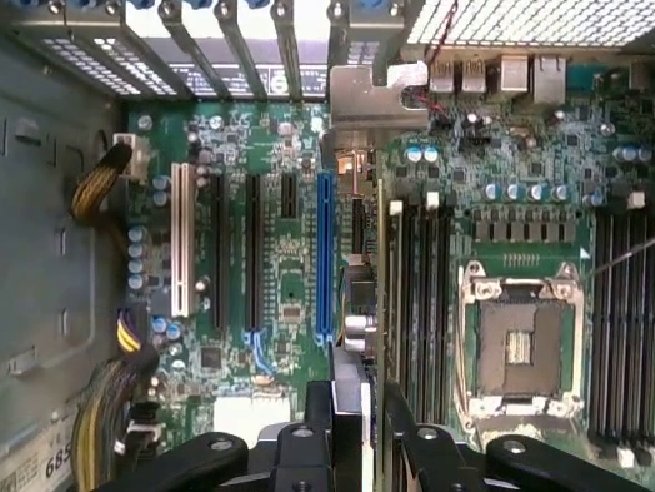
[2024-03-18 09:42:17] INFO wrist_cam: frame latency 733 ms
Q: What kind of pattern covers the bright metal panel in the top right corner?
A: It has a grid-like mesh of small perforations.
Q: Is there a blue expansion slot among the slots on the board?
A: Yes, one of the long slots near the middle is blue.
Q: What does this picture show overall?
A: A black gripper reaches into an open computer case, holding a circuit card upright above a green motherboard with slots, a CPU socket and bundled cables.
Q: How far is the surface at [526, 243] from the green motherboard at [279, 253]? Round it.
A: 15 cm
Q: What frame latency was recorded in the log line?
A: The log line recorded a frame latency of 733 ms.
